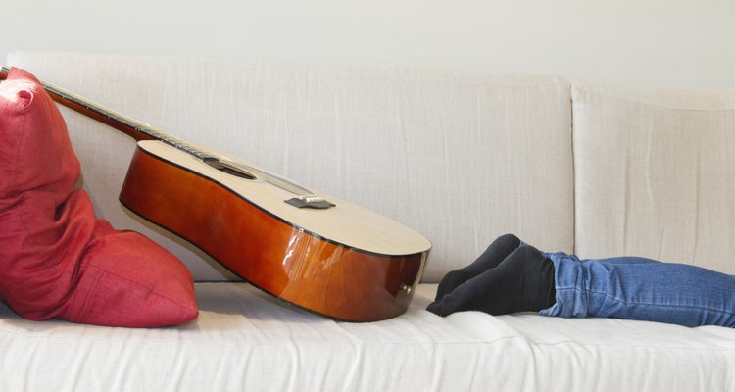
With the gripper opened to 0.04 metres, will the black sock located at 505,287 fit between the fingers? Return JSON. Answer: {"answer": false}
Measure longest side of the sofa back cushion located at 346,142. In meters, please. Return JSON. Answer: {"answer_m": 1.09}
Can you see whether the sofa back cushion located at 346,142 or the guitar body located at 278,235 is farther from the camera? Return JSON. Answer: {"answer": "sofa back cushion"}
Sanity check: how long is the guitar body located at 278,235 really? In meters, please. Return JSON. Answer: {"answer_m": 0.47}
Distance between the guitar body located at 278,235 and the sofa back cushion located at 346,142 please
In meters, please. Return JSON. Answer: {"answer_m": 0.51}
